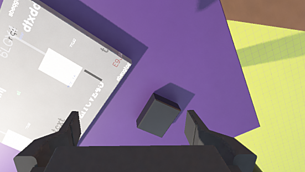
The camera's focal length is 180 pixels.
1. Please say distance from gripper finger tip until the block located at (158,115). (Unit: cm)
around 11 cm
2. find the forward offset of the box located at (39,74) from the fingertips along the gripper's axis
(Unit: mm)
around 86 mm
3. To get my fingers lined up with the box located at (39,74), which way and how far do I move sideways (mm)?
left: 114 mm
